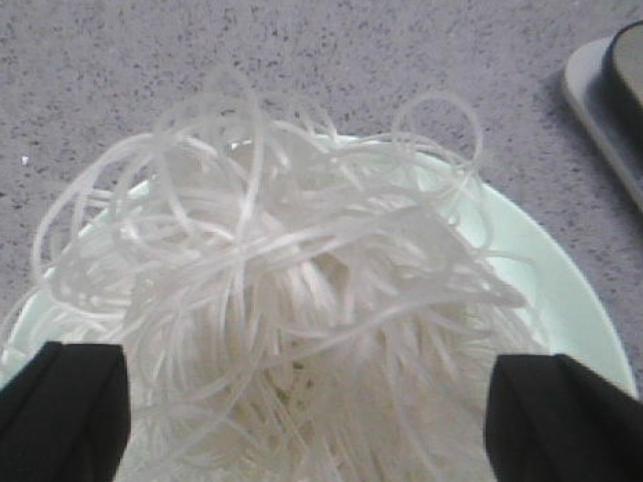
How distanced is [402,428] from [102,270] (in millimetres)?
91

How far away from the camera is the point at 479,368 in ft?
0.513

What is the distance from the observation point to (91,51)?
0.916ft

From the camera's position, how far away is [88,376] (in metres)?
0.097

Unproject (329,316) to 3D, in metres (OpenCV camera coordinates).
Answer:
(0.002, 0.016, 0.146)

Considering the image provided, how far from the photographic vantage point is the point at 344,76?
276 mm

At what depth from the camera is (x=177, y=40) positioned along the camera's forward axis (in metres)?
0.284

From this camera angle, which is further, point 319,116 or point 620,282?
point 319,116

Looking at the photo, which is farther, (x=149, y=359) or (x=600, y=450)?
(x=149, y=359)

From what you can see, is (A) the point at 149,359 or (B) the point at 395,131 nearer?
(A) the point at 149,359

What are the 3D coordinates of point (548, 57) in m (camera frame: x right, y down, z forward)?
(0.094, -0.076, 0.282)

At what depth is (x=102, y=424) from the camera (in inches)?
3.72

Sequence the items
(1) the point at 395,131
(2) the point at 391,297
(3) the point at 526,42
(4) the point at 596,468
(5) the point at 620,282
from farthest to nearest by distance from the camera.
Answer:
1. (3) the point at 526,42
2. (1) the point at 395,131
3. (5) the point at 620,282
4. (2) the point at 391,297
5. (4) the point at 596,468

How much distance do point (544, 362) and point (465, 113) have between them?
0.178m

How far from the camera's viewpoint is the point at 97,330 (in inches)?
7.38

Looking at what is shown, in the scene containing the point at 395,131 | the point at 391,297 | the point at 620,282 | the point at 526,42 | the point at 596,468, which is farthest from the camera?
the point at 526,42

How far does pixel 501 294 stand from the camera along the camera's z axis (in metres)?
0.160

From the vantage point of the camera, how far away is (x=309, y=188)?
0.530 ft

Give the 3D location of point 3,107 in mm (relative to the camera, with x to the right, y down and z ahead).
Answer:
(-124, -52, 265)

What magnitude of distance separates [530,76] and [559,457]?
0.729ft

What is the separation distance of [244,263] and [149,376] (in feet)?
0.119

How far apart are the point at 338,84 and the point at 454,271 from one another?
0.457 ft
